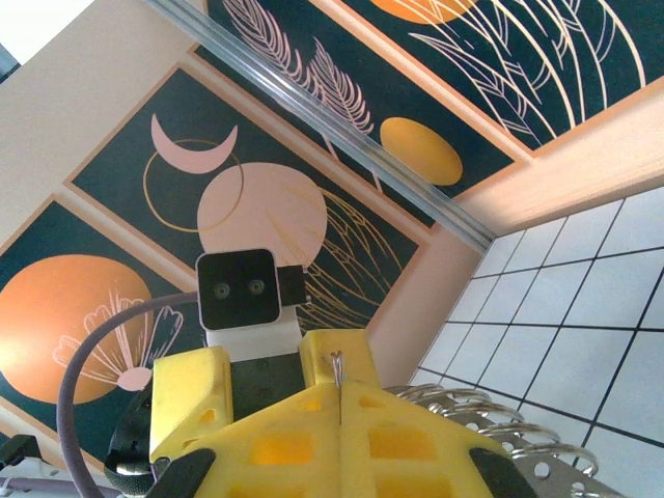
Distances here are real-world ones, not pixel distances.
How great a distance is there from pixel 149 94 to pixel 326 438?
0.882 meters

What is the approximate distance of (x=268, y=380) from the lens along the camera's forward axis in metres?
0.193

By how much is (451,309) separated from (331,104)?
0.466m

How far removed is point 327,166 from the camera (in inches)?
33.27

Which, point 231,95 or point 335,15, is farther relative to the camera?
point 231,95

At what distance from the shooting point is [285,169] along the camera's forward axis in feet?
2.719

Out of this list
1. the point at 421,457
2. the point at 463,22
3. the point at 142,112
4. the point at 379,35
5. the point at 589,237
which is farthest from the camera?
the point at 142,112

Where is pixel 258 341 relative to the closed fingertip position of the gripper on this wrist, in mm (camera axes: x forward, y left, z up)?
(113, 39, -10)

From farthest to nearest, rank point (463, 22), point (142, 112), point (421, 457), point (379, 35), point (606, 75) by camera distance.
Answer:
point (142, 112)
point (379, 35)
point (463, 22)
point (606, 75)
point (421, 457)

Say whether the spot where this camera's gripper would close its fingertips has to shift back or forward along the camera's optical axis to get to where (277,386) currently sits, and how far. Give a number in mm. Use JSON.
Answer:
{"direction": "forward", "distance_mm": 100}

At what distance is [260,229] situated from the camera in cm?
80.3

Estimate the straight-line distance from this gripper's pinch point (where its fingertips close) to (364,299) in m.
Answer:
0.730

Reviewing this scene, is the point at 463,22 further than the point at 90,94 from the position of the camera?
No

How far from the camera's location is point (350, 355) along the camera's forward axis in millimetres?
138

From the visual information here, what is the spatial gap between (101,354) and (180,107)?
1.598 ft

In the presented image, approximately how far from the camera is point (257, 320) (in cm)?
21.1

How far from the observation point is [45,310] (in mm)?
710

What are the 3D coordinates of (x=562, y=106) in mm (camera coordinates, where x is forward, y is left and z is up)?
(504, -287, 182)

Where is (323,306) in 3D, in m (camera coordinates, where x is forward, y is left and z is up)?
(0.802, 0.017, -0.104)

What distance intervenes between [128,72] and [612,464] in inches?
37.07

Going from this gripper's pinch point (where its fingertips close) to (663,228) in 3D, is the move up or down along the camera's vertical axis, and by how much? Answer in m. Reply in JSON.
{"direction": "up", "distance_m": 0.061}

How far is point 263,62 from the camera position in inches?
32.32

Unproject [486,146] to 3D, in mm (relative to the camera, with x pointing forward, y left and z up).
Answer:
(649, -245, 169)

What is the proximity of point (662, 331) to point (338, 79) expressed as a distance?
1.970 ft

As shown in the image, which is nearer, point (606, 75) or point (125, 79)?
point (606, 75)

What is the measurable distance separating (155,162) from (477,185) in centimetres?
60.9

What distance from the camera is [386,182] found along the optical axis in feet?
2.819
